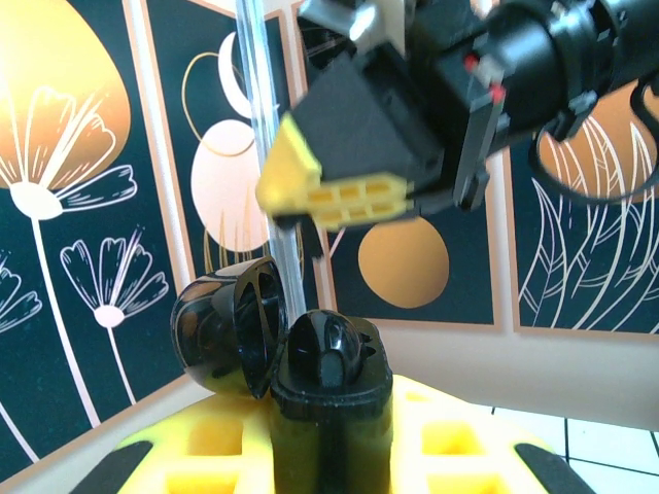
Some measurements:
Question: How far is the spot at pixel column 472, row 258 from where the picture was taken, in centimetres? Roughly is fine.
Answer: Maybe 70 cm.

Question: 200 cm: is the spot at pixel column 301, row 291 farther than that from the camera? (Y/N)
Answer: N

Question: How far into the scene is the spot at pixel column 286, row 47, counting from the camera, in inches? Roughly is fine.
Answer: Maybe 31 in.

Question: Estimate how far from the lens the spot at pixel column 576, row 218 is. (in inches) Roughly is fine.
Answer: Maybe 24 in.

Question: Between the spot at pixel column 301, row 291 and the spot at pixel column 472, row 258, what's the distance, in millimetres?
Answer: About 363 mm apart.

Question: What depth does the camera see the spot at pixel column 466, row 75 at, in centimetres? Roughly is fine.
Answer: Roughly 14 cm.

